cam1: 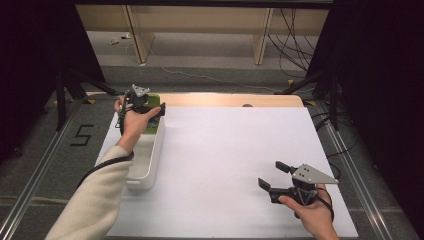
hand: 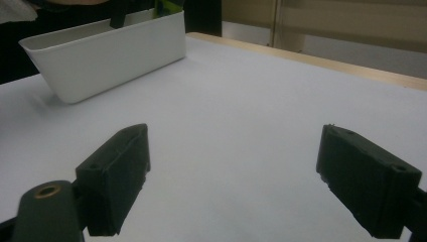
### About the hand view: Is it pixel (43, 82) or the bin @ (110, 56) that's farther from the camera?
Pixel (43, 82).

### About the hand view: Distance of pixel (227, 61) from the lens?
About 465 mm.

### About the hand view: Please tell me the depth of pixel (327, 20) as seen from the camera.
About 1511 mm.

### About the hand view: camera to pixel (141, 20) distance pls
About 469 mm.

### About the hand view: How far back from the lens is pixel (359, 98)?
About 321 mm.

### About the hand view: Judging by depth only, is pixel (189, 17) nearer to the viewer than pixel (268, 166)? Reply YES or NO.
NO.

